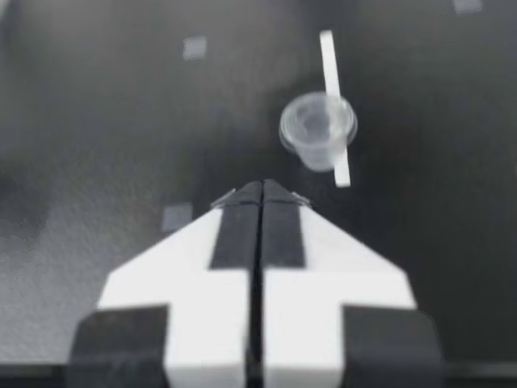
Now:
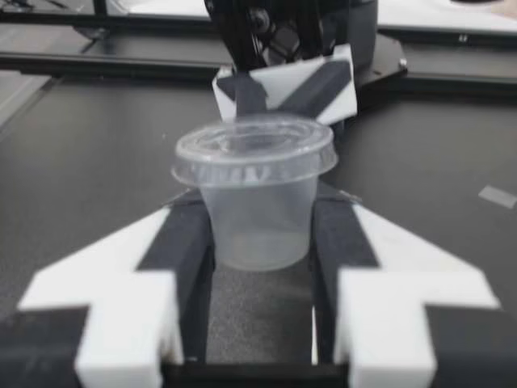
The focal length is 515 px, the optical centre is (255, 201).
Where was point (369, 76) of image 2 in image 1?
out of view
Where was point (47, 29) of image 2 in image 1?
out of view
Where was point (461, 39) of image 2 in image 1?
out of view
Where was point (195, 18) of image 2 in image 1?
out of view
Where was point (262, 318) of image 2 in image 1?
[279, 54]
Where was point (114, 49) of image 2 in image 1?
out of view
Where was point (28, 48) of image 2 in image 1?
out of view
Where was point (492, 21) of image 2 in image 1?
out of view
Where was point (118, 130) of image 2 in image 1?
out of view
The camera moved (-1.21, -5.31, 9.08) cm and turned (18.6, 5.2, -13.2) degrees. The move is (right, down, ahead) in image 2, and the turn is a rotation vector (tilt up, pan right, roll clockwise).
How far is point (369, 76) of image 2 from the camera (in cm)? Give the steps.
In image 1: out of view, so can't triangulate
Estimated depth ≈ 56.6 cm
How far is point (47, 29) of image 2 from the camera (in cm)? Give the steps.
In image 1: out of view, so can't triangulate
Estimated depth ≈ 81.1 cm
